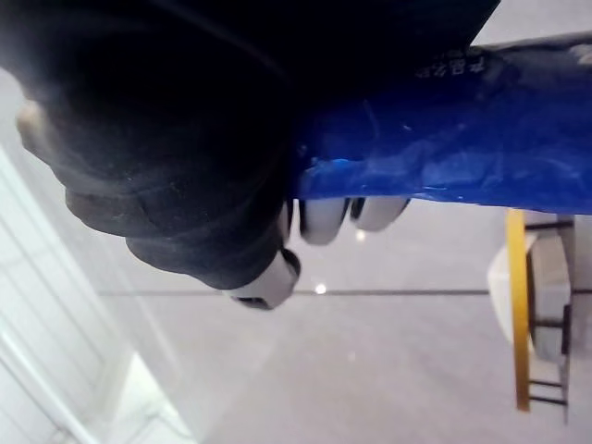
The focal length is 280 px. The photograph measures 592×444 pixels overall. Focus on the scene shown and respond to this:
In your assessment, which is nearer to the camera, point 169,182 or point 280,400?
point 169,182

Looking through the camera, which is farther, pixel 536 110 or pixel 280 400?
pixel 280 400

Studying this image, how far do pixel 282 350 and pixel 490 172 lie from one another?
65.9 cm

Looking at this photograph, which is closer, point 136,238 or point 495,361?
point 136,238

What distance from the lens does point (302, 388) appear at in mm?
689

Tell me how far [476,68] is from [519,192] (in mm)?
32

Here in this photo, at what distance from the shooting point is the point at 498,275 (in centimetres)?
27.3

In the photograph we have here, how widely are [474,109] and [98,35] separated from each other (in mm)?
81

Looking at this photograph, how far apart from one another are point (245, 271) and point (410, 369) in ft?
1.737

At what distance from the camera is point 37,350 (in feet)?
4.430

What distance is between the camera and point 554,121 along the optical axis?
6.4cm

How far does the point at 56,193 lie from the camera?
0.883m

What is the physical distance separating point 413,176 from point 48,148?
0.279ft

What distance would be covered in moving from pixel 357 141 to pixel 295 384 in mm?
734

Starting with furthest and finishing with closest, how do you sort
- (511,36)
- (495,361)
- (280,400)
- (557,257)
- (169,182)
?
(280,400) → (495,361) → (511,36) → (557,257) → (169,182)

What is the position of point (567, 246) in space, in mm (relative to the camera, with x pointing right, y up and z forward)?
(244, -12, 242)

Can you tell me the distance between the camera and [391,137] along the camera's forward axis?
75mm

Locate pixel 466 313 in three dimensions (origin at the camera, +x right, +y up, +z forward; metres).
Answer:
(0.263, -0.118, 0.412)

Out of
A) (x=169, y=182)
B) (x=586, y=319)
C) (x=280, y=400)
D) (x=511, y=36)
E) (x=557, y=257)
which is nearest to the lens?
(x=169, y=182)

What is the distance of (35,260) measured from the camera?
1348 mm

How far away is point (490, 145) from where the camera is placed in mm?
69

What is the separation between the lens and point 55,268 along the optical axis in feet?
4.641

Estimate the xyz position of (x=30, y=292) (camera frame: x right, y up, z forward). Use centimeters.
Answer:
(-124.4, -28.8, 133.1)
